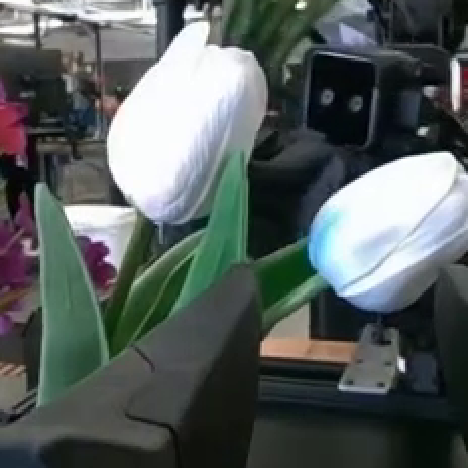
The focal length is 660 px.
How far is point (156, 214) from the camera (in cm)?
15.3
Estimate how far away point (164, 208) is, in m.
0.152
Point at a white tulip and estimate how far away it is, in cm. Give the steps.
Location: (410, 214)
Edge pixels: (331, 286), (461, 169)
Apparent span = sqrt((461 - 331)**2 + (286 - 169)**2) = 175 px
Actual span ~ 4.3 cm
Distance = focal length * actual span / apparent span = 660 * 4.3 / 175 = 16.2 cm
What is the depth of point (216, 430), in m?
0.070
